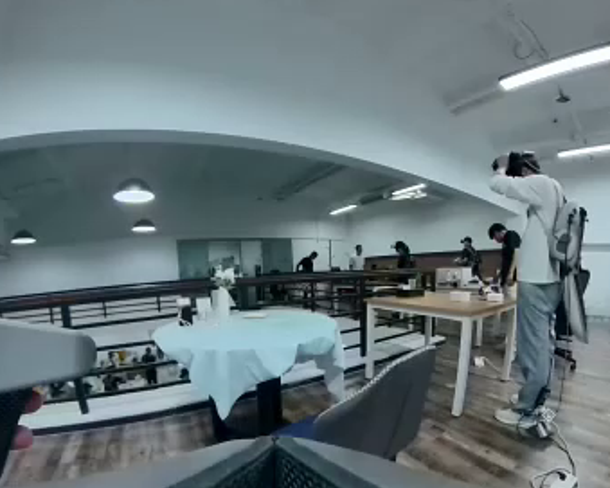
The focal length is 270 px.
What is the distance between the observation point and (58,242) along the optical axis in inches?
170.51

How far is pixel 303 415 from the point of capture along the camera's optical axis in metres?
1.65

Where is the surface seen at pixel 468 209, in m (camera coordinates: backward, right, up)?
(-5.919, 3.718, 0.885)

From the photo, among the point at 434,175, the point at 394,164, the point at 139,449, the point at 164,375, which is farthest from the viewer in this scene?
the point at 434,175

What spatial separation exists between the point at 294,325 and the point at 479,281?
9.899ft

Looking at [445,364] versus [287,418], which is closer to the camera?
[287,418]

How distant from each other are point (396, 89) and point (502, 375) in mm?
3542

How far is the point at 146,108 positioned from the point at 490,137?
18.319ft

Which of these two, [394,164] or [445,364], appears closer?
[445,364]

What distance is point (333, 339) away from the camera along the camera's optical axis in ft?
3.84

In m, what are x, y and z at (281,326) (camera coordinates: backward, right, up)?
(-1.323, -0.115, -0.416)

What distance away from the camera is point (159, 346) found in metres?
0.99

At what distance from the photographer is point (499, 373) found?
214.4cm

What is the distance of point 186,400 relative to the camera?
171.8 cm

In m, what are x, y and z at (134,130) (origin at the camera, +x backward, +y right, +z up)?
(-1.755, -1.205, 0.878)

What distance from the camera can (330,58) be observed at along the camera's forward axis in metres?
2.90

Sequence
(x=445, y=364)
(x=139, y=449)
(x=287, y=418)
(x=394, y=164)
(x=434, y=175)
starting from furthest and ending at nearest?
(x=434, y=175)
(x=394, y=164)
(x=445, y=364)
(x=287, y=418)
(x=139, y=449)

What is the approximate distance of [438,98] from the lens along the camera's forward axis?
13.114 feet

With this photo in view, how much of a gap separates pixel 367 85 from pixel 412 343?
122.84 inches

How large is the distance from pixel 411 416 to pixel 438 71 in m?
4.05

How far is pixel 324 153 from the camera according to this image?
271.8 centimetres

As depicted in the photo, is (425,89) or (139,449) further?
(425,89)

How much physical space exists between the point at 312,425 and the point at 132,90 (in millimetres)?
2487
